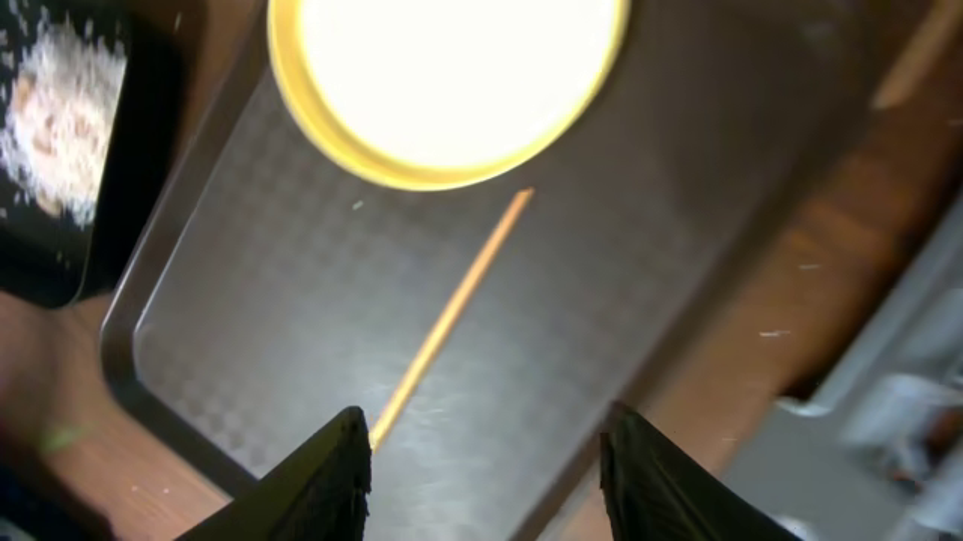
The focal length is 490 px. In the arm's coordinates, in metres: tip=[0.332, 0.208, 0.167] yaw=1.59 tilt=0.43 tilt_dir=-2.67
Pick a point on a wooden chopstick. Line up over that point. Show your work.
Wooden chopstick: pixel (440, 332)
Going straight down, the gripper lands at: (541, 320)
Offset right in the picture: about -0.057 m
Offset up in the picture: about -0.010 m
Picture right, in the arm's axes = (cos(yaw), sin(yaw)) = (cos(1.59), sin(1.59)) = (-0.019, 1.000)
Picture up, in the arm's axes = (-sin(yaw), cos(yaw)) = (-1.000, -0.019)
Move = offset right * picture right + offset up * picture up = -0.057 * (-0.019, 1.000) + (-0.010) * (-1.000, -0.019) = (0.011, -0.057) m
Goal = tip + move = (0.332, 0.208) + (0.011, -0.057) = (0.343, 0.151) m
Distance to move = sqrt(0.011^2 + (-0.057)^2) = 0.058 m
Lined up before moving (within 0.02 m)? 0.058 >= 0.02, so no
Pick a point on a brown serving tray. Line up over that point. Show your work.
Brown serving tray: pixel (298, 265)
Going straight down, the gripper lands at: (541, 320)
Offset right in the picture: about -0.145 m
Offset up in the picture: about 0.028 m
Picture right, in the arm's axes = (cos(yaw), sin(yaw)) = (cos(1.59), sin(1.59)) = (-0.019, 1.000)
Picture up, in the arm's axes = (-sin(yaw), cos(yaw)) = (-1.000, -0.019)
Move = offset right * picture right + offset up * picture up = -0.145 * (-0.019, 1.000) + 0.028 * (-1.000, -0.019) = (-0.025, -0.146) m
Goal = tip + move = (0.332, 0.208) + (-0.025, -0.146) = (0.307, 0.062) m
Distance to move = sqrt((-0.025)^2 + (-0.146)^2) = 0.148 m
Lined up before moving (within 0.02 m)? 0.148 >= 0.02, so no
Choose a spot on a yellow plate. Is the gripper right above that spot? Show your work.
Yellow plate: pixel (372, 122)
Going straight down, the gripper lands at: (541, 320)
Offset right in the picture: about -0.096 m
Offset up in the picture: about 0.109 m
Picture right, in the arm's axes = (cos(yaw), sin(yaw)) = (cos(1.59), sin(1.59)) = (-0.019, 1.000)
Picture up, in the arm's axes = (-sin(yaw), cos(yaw)) = (-1.000, -0.019)
Move = offset right * picture right + offset up * picture up = -0.096 * (-0.019, 1.000) + 0.109 * (-1.000, -0.019) = (-0.107, -0.098) m
Goal = tip + move = (0.332, 0.208) + (-0.107, -0.098) = (0.225, 0.110) m
Distance to move = sqrt((-0.107)^2 + (-0.098)^2) = 0.145 m
Lined up (within 0.02 m)? 0.145 >= 0.02, so no
